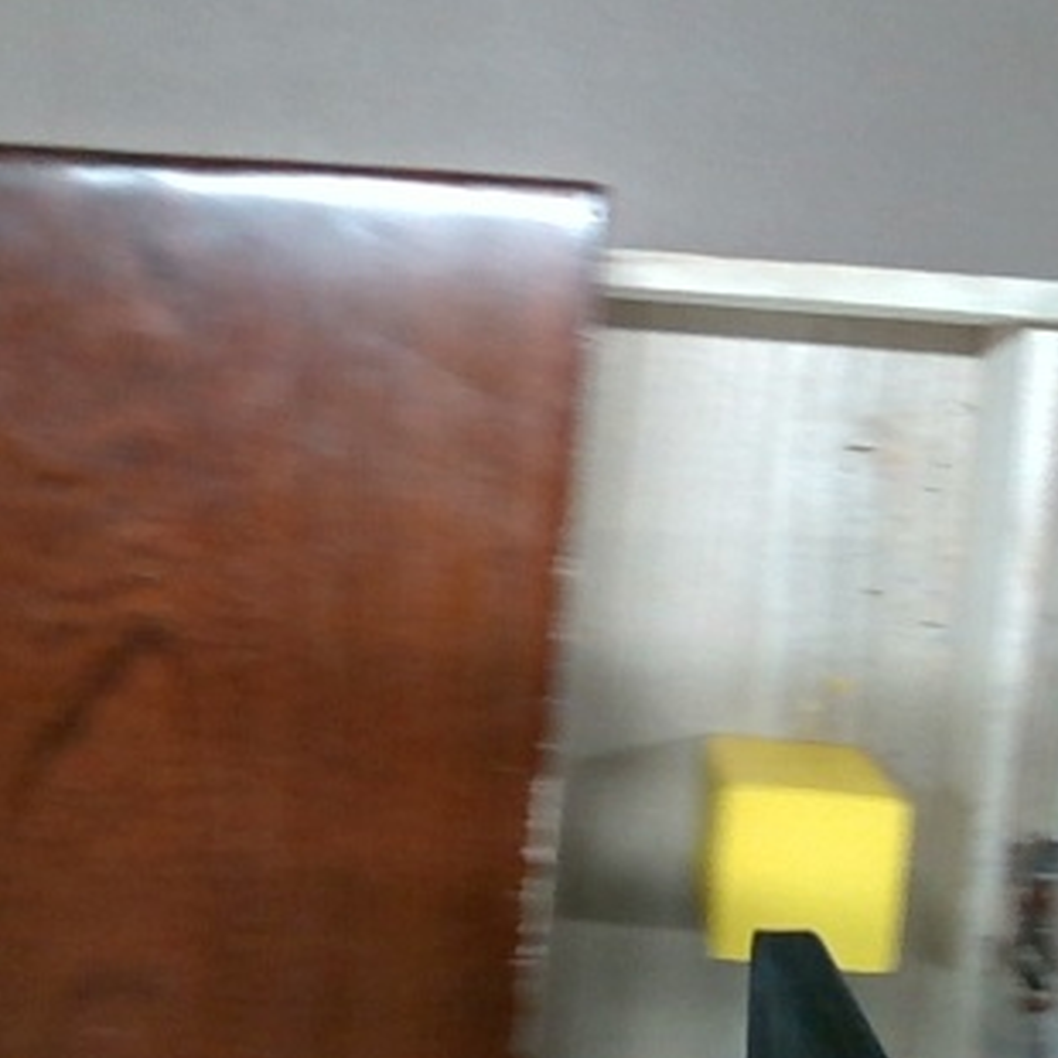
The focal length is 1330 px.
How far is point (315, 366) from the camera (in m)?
0.314
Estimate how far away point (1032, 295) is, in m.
0.333
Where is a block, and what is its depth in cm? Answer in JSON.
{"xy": [810, 827], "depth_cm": 35.0}
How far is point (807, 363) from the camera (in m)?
0.387
